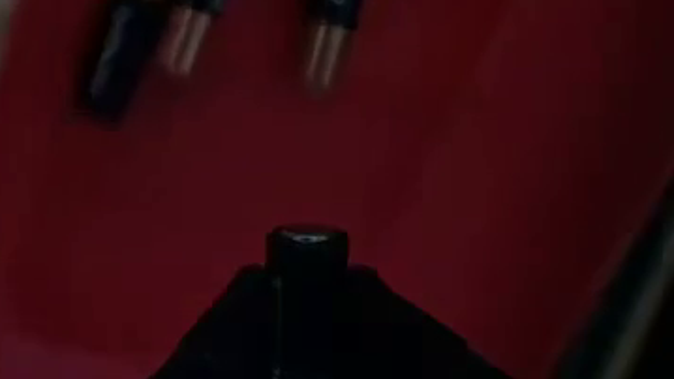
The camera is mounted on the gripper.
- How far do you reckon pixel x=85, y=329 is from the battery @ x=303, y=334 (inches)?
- 4.3 inches
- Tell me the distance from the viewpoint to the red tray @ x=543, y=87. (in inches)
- 7.4 inches
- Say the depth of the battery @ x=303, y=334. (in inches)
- 3.9 inches
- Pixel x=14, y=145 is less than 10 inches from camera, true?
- yes
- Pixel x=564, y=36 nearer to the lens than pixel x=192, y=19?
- no
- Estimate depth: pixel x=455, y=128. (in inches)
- 7.4 inches
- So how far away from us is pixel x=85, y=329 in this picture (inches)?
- 7.1 inches
